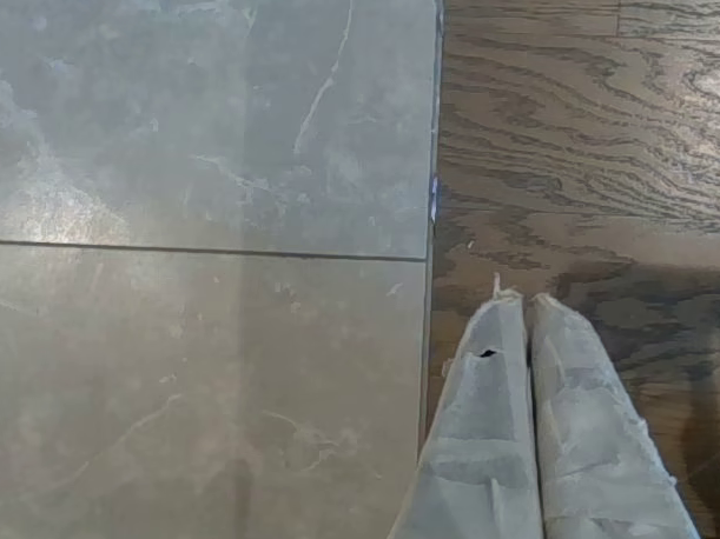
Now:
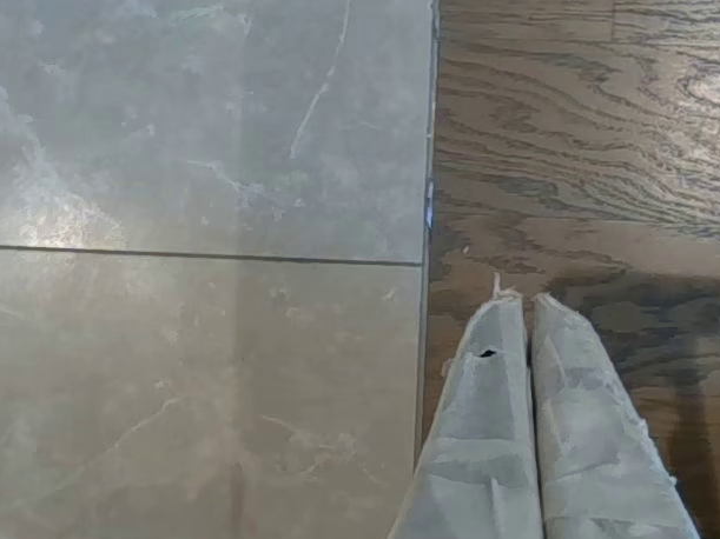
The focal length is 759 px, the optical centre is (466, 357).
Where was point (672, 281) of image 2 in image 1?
[677, 277]
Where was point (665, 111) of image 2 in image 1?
[671, 105]
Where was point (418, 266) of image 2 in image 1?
[422, 262]
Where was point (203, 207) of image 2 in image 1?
[207, 203]
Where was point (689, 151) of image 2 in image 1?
[695, 146]
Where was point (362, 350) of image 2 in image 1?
[366, 346]
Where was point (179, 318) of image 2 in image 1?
[183, 313]
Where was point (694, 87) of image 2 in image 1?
[700, 82]
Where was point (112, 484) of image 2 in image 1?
[117, 479]
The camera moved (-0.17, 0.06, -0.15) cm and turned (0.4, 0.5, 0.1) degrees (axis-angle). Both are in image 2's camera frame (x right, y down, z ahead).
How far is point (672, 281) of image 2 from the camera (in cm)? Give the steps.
Same point in image 1: (677, 277)
Lens distortion: small
With the camera's turn undone = (677, 277) rotated by (-0.4, -0.5, -0.1) degrees = (670, 282)
Shift in x = 670 − 672 = -2 px, too small to triangulate
Estimated depth ≈ 56.5 cm
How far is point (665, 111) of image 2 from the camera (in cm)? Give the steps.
Same point in image 1: (671, 105)
Lens distortion: small
With the camera's turn undone = (671, 105) rotated by (-0.4, -0.5, -0.1) degrees = (663, 111)
Shift in x = 663 − 665 = -2 px, too small to triangulate
Estimated depth ≈ 55.4 cm
